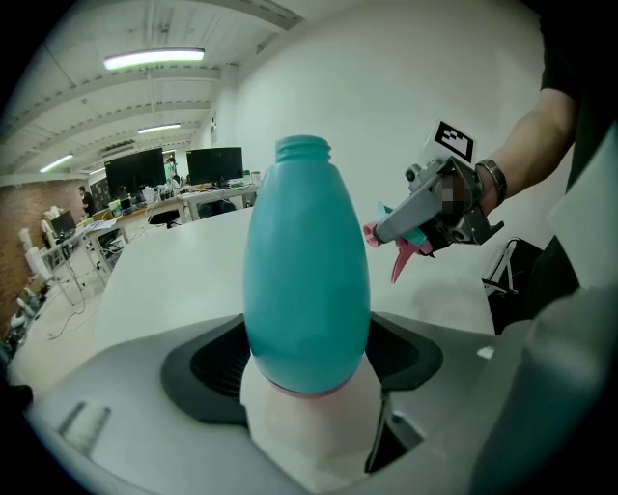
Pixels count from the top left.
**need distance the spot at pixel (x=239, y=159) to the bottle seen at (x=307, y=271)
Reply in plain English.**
About 72 inches, straight-line.

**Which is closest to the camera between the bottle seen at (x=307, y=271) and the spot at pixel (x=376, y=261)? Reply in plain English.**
The bottle seen at (x=307, y=271) is closer.

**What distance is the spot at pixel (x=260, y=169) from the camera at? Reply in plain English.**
The depth is 68 inches.

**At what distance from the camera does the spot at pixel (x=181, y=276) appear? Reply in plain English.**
The camera is 8 inches from the spot at pixel (x=181, y=276).

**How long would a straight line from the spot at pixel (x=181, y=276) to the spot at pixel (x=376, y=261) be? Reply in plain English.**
Roughly 15 inches in a straight line.

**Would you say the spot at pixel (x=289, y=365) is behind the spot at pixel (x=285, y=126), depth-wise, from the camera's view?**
nope

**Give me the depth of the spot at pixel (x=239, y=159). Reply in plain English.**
Maybe 55 inches.

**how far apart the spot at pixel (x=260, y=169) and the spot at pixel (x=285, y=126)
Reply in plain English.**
27 inches or so.

